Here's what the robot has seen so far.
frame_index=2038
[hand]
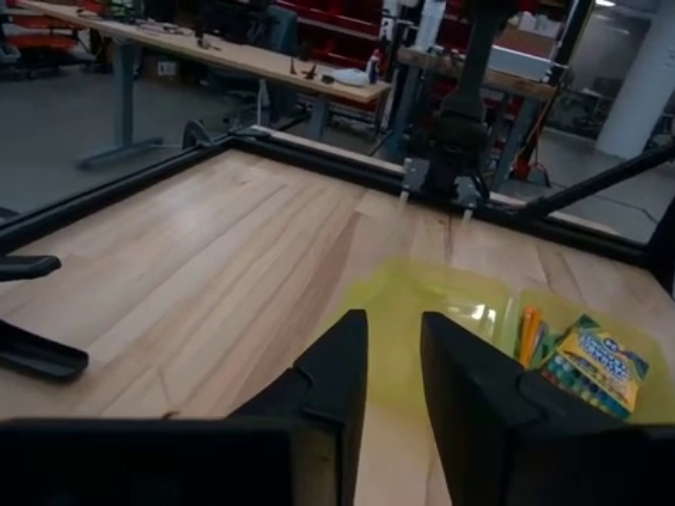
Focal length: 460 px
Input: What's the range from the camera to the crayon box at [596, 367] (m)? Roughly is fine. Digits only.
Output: 0.4
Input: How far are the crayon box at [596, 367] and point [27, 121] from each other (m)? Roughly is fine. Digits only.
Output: 4.0
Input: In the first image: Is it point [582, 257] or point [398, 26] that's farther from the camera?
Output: point [398, 26]
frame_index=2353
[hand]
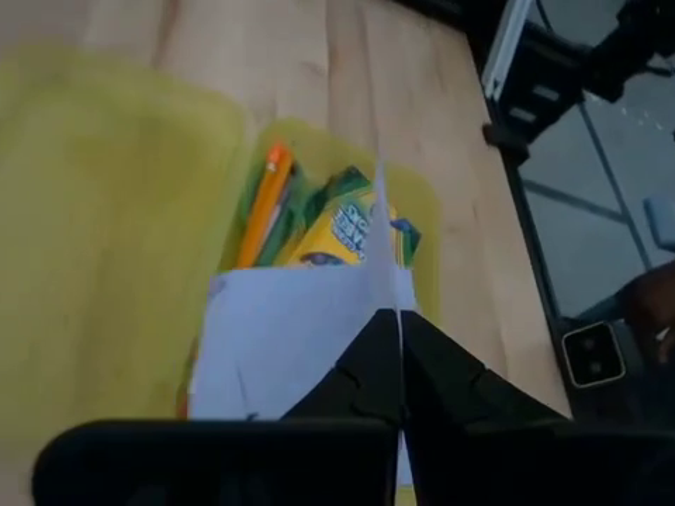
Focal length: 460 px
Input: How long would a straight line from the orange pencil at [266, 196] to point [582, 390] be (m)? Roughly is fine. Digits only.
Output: 0.3
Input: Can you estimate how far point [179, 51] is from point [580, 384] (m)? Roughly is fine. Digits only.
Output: 0.4
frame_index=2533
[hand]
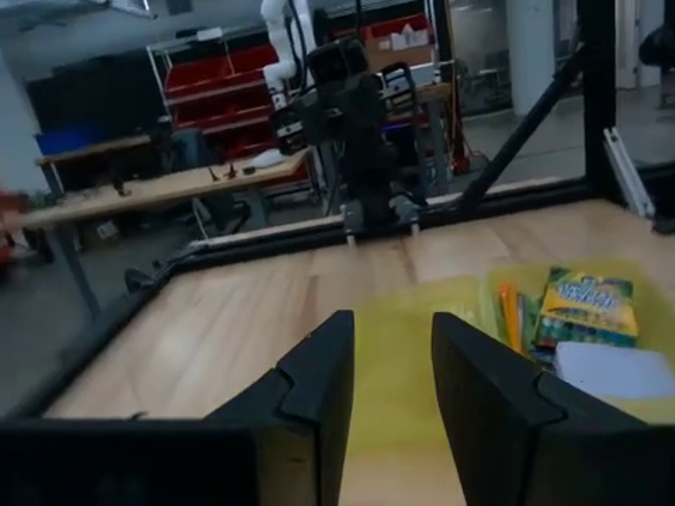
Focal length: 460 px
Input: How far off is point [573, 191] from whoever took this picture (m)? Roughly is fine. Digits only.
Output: 0.7
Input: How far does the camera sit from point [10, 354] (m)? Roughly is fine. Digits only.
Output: 3.0
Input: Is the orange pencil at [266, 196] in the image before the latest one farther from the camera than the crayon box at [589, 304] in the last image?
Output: No
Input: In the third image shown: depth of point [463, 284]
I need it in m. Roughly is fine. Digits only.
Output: 0.5
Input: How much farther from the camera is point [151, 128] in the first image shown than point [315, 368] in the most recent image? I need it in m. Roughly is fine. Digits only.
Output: 3.4
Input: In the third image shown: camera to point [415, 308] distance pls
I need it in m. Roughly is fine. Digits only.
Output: 0.5
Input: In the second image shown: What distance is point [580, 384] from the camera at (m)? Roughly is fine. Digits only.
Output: 0.3
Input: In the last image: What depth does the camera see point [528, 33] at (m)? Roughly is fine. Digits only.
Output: 5.0
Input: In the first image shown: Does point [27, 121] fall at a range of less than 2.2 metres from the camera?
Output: No
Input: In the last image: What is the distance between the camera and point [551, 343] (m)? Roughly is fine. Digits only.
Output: 0.4
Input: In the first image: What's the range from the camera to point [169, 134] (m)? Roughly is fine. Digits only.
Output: 3.4
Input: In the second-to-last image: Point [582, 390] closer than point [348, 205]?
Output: No
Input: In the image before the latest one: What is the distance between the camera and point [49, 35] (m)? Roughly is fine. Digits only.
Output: 0.3
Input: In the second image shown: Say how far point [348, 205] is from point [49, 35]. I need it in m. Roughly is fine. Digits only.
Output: 0.2
